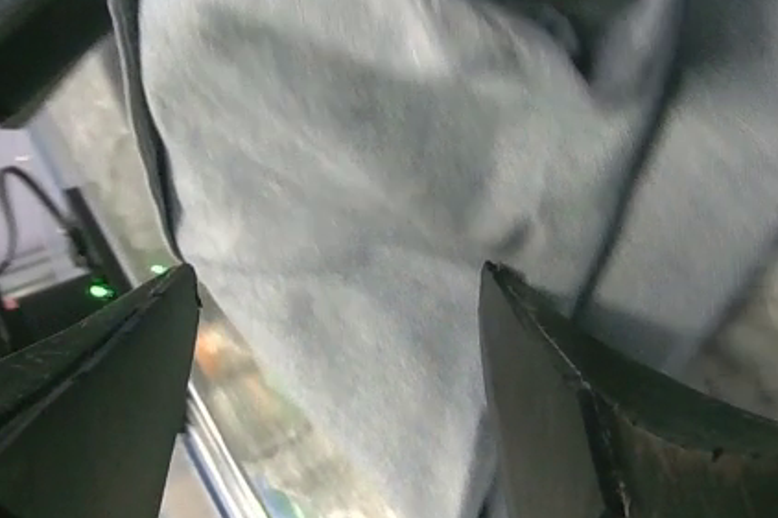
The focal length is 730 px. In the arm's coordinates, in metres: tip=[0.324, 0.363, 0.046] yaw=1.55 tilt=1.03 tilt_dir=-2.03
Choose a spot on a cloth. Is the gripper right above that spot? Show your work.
Cloth: pixel (430, 45)
Going straight down, the gripper lands at: (385, 264)
Offset right in the image ≈ 0.033 m
Offset up in the image ≈ 0.060 m
Image right, in the arm's axes = (cos(yaw), sin(yaw)) = (cos(1.55), sin(1.55)) = (0.021, 1.000)
Image up, in the arm's axes = (-sin(yaw), cos(yaw)) = (-1.000, 0.021)
Move = offset right * image right + offset up * image up = 0.033 * (0.021, 1.000) + 0.060 * (-1.000, 0.021) = (-0.059, 0.034) m
Goal = tip + move = (0.324, 0.363) + (-0.059, 0.034) = (0.265, 0.397) m
Length of the move = sqrt((-0.059)^2 + 0.034^2) = 0.068 m
Lined up (within 0.02 m)? 0.068 >= 0.02, so no
